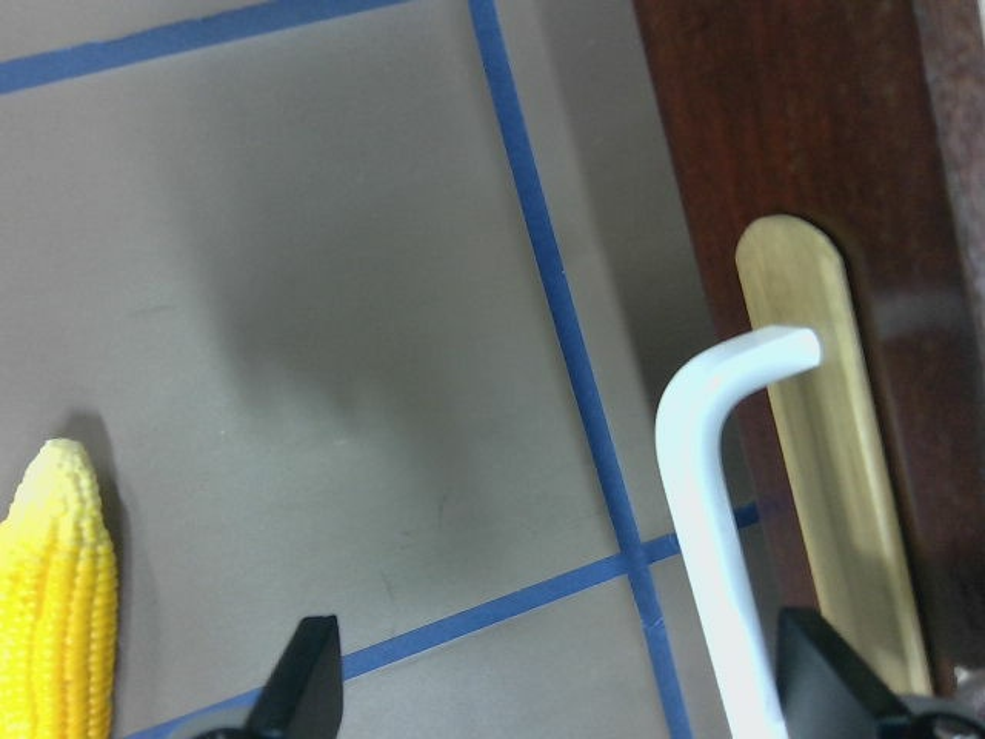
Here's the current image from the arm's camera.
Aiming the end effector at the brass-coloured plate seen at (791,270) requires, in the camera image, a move up.
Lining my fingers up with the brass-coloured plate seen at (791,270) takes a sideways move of 48 millimetres right.
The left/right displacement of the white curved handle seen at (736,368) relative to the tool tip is 36 millimetres right.
